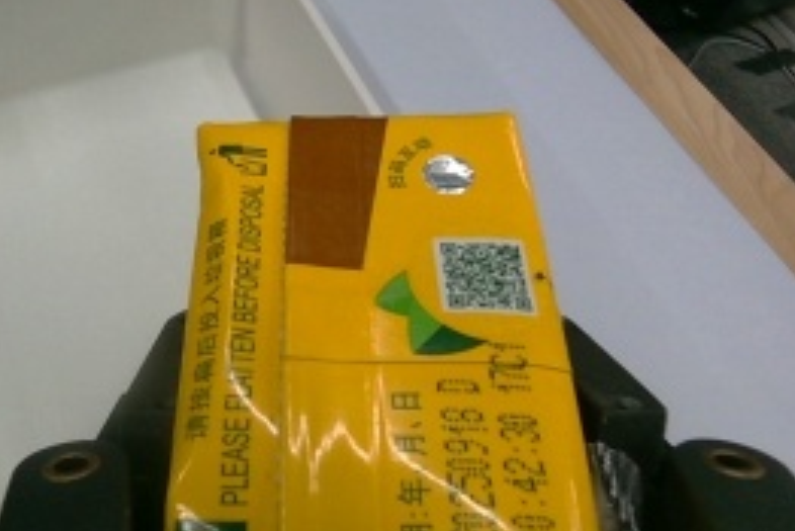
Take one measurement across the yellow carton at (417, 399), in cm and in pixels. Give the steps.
Physical span ≈ 4.4 cm
Edge pixels: (181, 404), (573, 397)
Apparent span = √((573 - 181)² + (404 - 397)²) = 392 px
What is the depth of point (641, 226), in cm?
34.3
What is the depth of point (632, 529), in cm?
7.5
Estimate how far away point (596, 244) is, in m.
0.336
